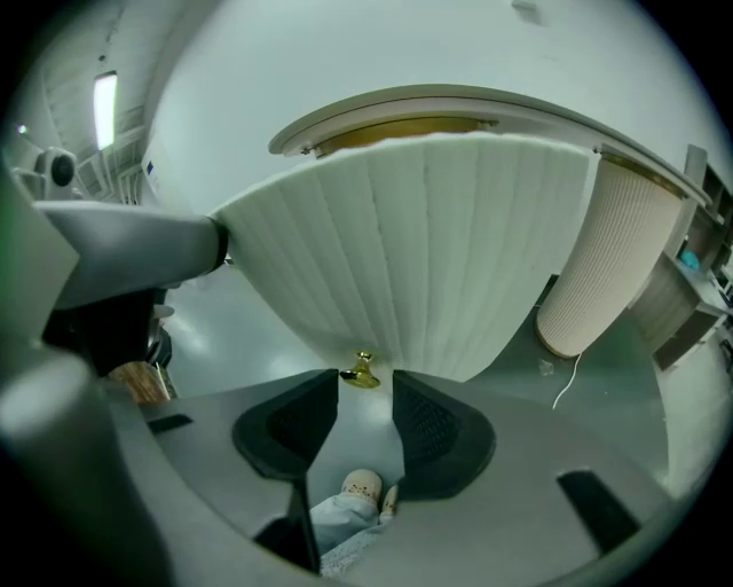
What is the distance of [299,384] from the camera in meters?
0.075

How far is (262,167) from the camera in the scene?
89.6cm
